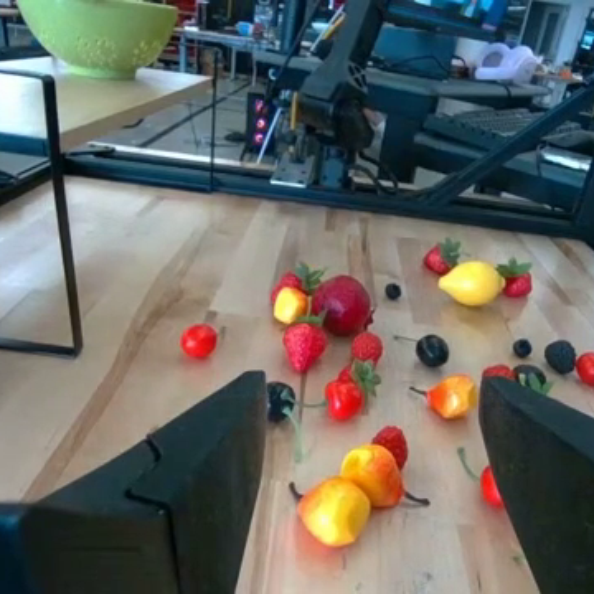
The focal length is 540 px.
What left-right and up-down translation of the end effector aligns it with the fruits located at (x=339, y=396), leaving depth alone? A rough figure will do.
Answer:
left 0 cm / down 12 cm
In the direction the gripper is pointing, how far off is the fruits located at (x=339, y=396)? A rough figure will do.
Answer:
22 cm
